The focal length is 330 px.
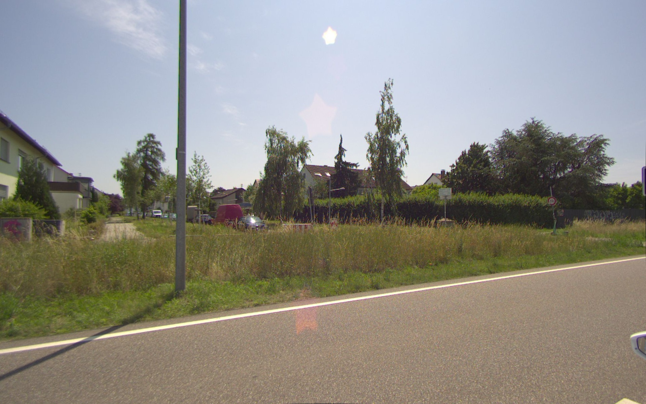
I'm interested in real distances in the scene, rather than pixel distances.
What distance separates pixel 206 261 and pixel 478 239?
8.20m

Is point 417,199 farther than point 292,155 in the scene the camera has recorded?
No

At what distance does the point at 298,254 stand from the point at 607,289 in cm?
608

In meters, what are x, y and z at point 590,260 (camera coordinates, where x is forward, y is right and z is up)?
(9.80, 7.84, -1.60)

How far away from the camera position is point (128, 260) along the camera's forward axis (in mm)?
6146

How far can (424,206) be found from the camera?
103 feet

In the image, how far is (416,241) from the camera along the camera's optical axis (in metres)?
9.15

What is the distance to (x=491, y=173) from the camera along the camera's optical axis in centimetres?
4464

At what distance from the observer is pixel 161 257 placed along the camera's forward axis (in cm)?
616

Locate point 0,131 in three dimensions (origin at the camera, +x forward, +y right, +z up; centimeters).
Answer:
(2006, -1968, 424)

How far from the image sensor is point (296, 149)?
41.0 meters

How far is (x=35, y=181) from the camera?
19.4 m

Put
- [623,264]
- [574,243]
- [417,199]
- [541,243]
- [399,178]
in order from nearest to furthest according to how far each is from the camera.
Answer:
[623,264]
[541,243]
[574,243]
[399,178]
[417,199]

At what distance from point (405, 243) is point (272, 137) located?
3572 cm

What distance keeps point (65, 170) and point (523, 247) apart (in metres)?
57.1

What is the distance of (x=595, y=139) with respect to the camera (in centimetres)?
3613

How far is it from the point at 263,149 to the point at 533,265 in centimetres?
3619

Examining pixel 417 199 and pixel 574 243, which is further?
pixel 417 199

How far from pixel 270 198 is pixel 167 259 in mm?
34146

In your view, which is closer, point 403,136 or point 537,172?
point 403,136

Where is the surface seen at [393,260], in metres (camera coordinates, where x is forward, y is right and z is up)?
(8.48, 1.75, -1.37)

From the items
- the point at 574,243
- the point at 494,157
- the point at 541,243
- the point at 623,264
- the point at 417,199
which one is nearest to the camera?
the point at 623,264

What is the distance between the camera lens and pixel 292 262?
7.15 metres
